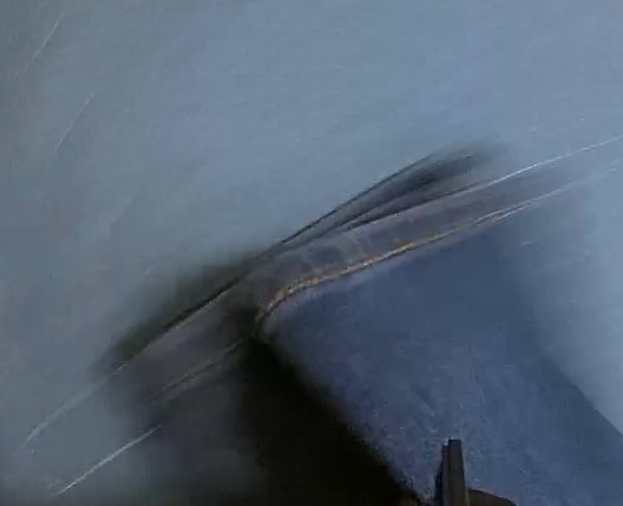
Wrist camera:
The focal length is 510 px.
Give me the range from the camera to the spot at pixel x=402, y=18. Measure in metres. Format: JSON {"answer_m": 0.172}
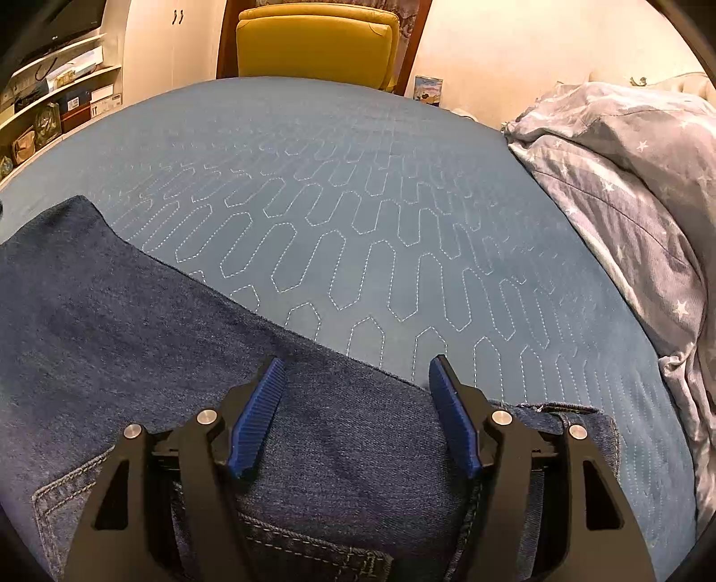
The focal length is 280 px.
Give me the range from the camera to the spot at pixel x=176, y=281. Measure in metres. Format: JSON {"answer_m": 0.128}
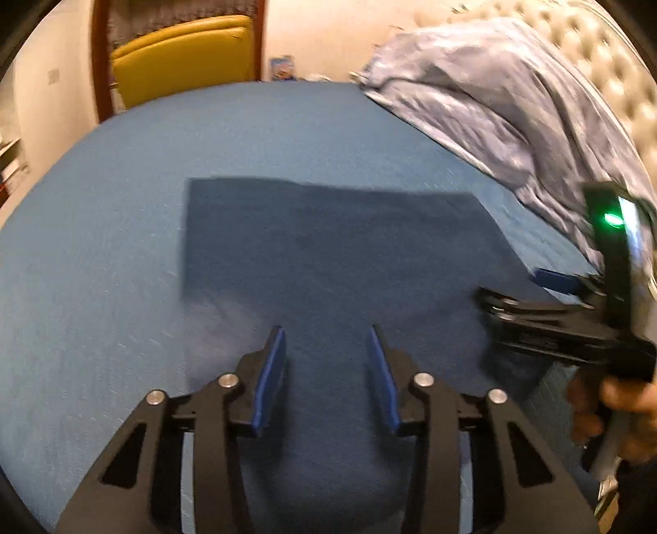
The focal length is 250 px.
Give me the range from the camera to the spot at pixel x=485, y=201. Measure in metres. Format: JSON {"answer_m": 0.327}
